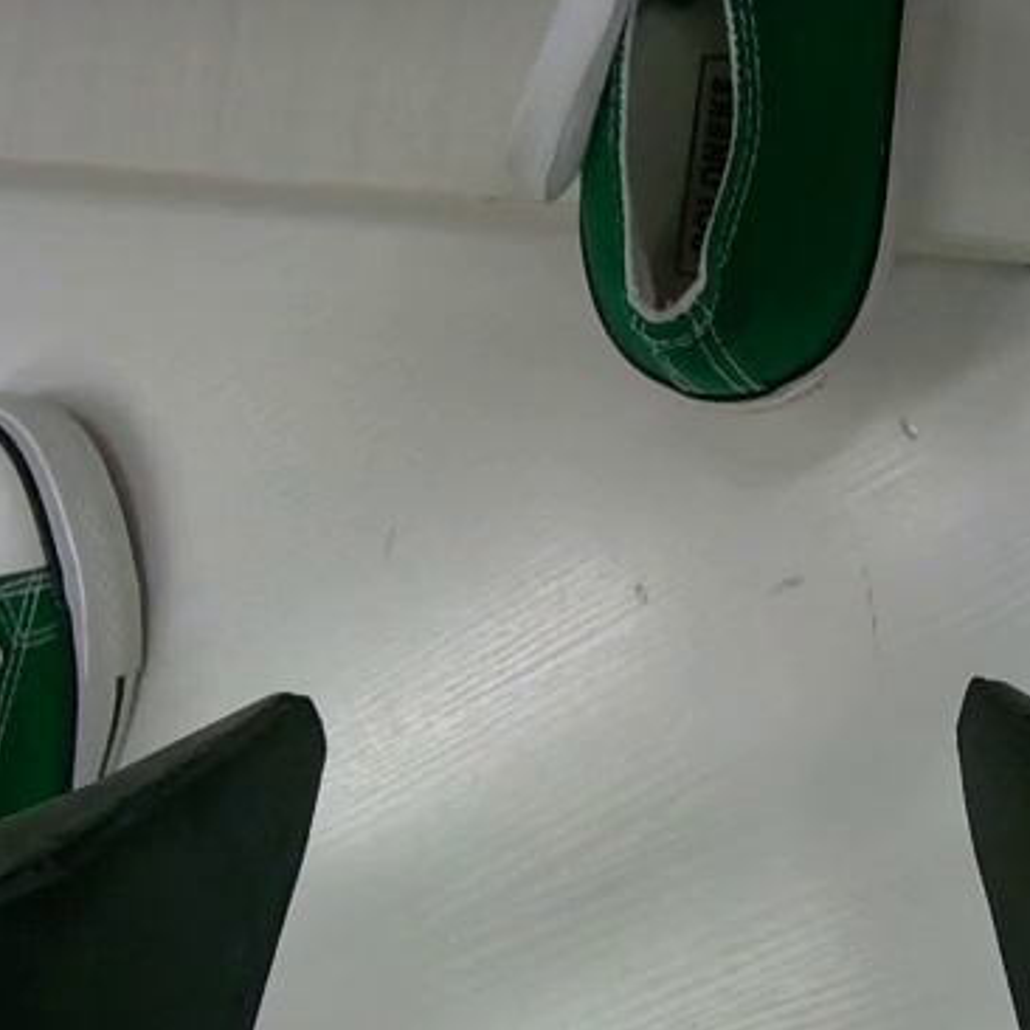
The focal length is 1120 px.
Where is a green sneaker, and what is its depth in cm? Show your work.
Position in the image: (716, 66)
Edge pixels: (515, 123), (891, 148)
Size in pixels = √((891 - 515)² + (148 - 123)²) = 377 px
Actual size ≈ 7.8 cm
Depth = focal length · actual size / size in pixels = 1120 · 7.8 / 377 = 23.2 cm
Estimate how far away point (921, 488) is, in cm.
32.0
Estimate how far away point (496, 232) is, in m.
0.343
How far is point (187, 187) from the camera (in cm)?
29.8
